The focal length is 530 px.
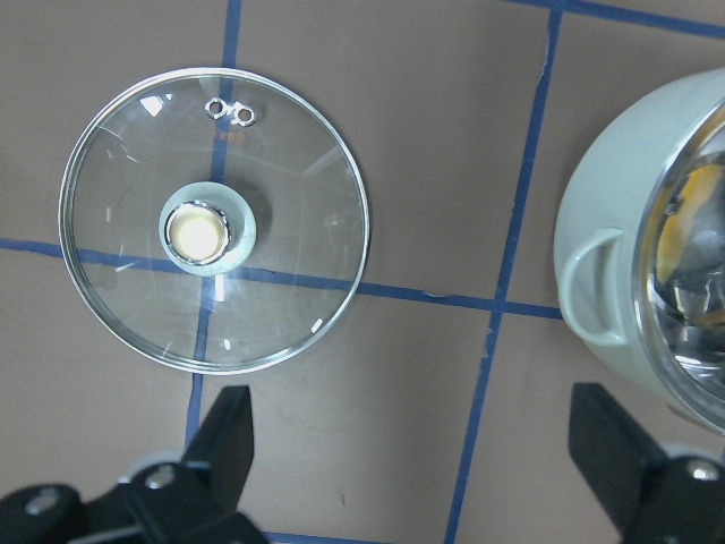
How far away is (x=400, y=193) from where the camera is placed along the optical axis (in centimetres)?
39.9

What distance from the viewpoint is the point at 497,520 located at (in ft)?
1.493

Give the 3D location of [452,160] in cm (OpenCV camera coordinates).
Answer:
(6.0, -8.2, 39.7)

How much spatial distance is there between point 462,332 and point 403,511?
0.532 ft

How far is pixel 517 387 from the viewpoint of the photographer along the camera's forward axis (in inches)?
17.06

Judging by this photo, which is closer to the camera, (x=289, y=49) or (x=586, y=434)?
(x=586, y=434)

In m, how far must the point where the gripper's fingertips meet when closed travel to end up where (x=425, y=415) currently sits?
0.286

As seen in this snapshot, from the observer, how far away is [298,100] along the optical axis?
0.379 metres

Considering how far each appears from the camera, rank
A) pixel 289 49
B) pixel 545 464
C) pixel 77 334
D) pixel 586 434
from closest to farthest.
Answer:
pixel 586 434 < pixel 289 49 < pixel 77 334 < pixel 545 464

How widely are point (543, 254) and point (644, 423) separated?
0.587 ft

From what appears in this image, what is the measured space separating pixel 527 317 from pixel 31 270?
37.8 cm

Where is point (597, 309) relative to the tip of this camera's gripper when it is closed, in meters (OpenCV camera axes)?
(0.125, -0.014, 0.162)

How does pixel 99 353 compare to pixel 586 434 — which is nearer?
pixel 586 434

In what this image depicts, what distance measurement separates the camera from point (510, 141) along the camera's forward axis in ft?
1.304

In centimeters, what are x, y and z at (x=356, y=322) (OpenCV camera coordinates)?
(-1.2, 4.1, 41.5)

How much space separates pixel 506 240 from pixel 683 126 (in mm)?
152

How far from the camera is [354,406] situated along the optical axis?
0.427 m

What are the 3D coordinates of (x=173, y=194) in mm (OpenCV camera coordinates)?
(-133, -51, 356)

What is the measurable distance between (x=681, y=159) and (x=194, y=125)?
31.1 centimetres

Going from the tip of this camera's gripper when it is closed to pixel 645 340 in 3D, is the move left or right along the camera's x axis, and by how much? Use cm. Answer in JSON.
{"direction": "right", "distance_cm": 13.9}

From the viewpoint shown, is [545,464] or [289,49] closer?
[289,49]

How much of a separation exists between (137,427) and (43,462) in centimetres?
8.0

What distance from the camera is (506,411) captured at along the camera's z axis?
0.437 meters

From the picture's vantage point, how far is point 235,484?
0.127 m

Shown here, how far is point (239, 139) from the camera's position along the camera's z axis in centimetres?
38.4

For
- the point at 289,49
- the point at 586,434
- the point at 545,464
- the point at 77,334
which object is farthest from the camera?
the point at 545,464

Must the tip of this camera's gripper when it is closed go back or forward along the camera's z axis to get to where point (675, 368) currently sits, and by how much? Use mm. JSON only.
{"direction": "forward", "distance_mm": 136}
